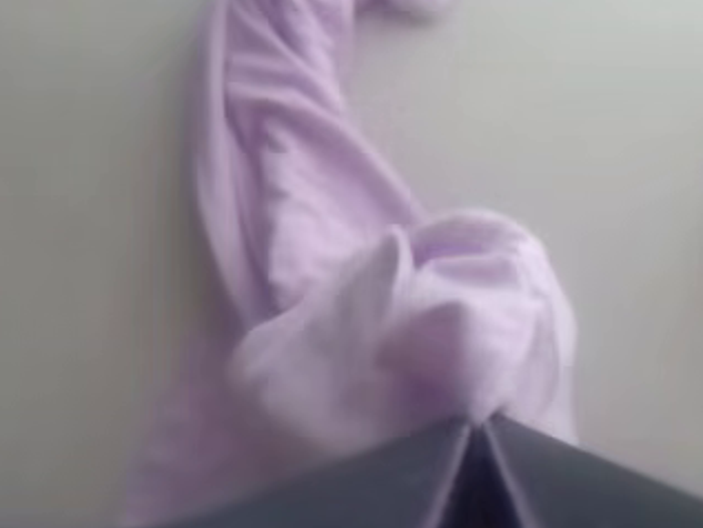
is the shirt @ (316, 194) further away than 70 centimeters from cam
no

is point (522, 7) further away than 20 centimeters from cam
yes

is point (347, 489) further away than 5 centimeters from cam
yes

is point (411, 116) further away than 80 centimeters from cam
no

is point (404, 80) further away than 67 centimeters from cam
no

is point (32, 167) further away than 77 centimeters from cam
no

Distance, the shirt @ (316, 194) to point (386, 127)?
about 6.9 centimeters

